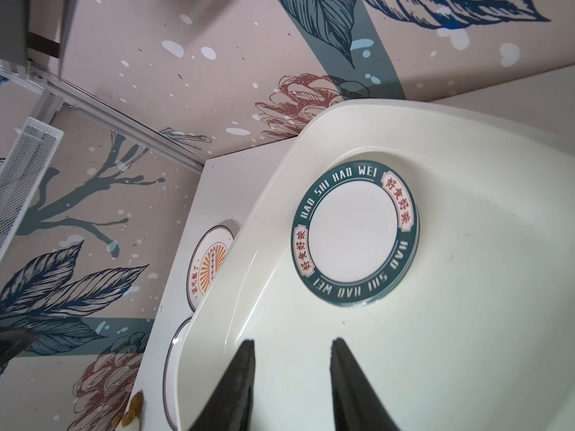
Query: Determine whether the spot at 329,278 is positioned farther from the camera than the spot at 140,245. Format: JSON
Result: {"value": false}
Query: Using depth, how far is the spot at 8,391 from the spot at 377,370? (Unit: inches) Format: JSON
Result: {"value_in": 29.9}
Query: Tell me the distance from the camera to the spot at 377,370. (Unit: inches) Format: JSON
Result: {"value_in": 10.5}
Query: Based on this photo, what's the distance between the spot at 277,394 and the spot at 140,245? (Unit: inches) Format: JSON
Result: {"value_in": 21.9}
Query: How far from the camera would you say the spot at 8,391 is? (Unit: inches) Format: JSON
Result: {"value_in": 20.8}
Query: What distance separates the spot at 335,414 from the spot at 102,88? (Unit: inches) Format: JSON
Result: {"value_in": 28.0}
